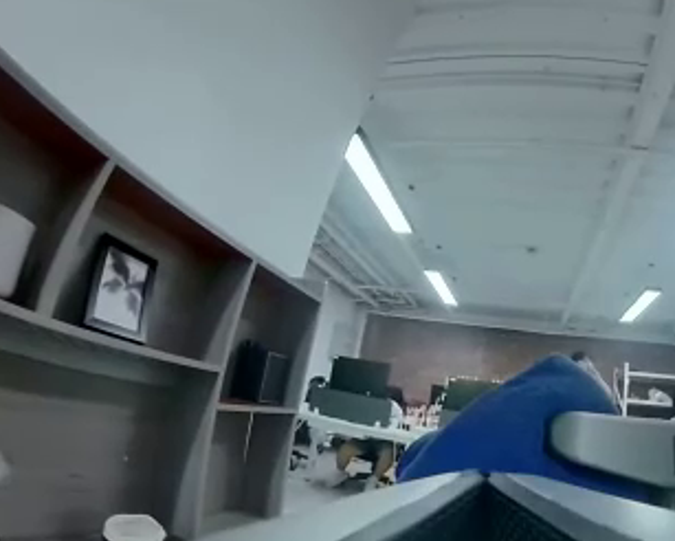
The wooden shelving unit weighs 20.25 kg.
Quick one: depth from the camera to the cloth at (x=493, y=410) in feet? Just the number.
0.5
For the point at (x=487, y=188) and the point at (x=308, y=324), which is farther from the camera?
point at (x=487, y=188)
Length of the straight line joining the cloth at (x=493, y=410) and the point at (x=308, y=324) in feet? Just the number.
2.5
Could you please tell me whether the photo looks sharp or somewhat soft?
The photo looks somewhat soft, with little fine detail.
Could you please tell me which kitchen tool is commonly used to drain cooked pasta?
A colander
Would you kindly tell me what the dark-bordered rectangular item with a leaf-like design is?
It is a framed picture.
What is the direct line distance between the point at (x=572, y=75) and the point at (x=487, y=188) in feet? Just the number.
4.2
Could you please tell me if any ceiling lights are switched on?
Yes, some ceiling lights are switched on.
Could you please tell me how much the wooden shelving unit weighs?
20.25 kg
